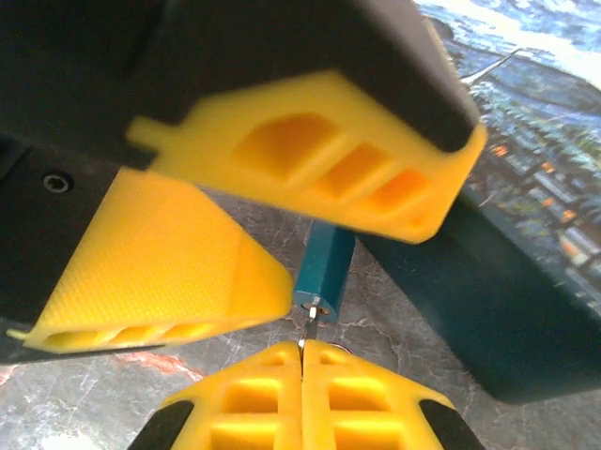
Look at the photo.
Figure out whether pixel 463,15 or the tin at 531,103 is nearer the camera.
Should be the tin at 531,103.
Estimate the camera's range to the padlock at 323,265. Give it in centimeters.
It's roughly 10.7 cm from the lens.
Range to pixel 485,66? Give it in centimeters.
9.7 cm.
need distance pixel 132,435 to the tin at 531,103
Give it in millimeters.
Around 158 mm.
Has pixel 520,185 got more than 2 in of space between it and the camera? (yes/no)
Yes
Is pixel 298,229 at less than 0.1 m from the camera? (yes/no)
No
